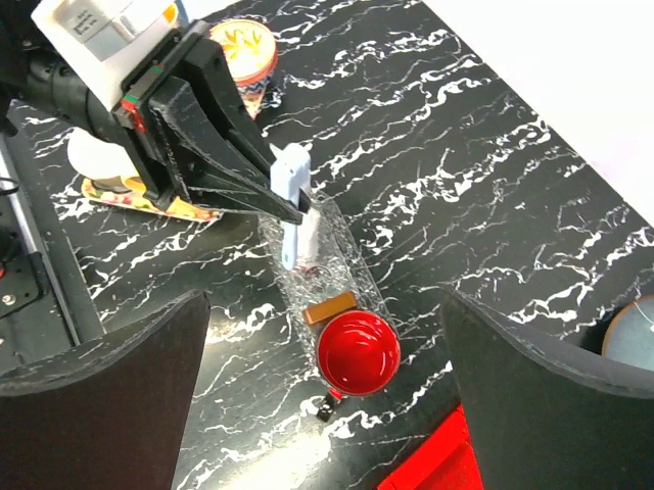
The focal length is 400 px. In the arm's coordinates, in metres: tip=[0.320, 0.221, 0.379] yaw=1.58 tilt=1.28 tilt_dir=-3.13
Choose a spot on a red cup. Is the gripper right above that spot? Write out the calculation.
Red cup: pixel (358, 342)
Where the gripper would land: (334, 380)
Gap right in the image ~ 0.025 m
Gap up in the image ~ 0.042 m
Image right, in the arm's axes = (cos(yaw), sin(yaw)) = (cos(1.58), sin(1.58)) = (-0.009, 1.000)
Image up, in the arm's axes = (-sin(yaw), cos(yaw)) = (-1.000, -0.009)
Move = gap right * image right + gap up * image up = 0.025 * (-0.009, 1.000) + 0.042 * (-1.000, -0.009) = (-0.042, 0.025) m
New position = tip + move = (0.320, 0.221) + (-0.042, 0.025) = (0.278, 0.246) m
Distance to move = sqrt((-0.042)**2 + 0.025**2) = 0.049 m
Lined up (within 0.02 m)? 0.049 >= 0.02, so no
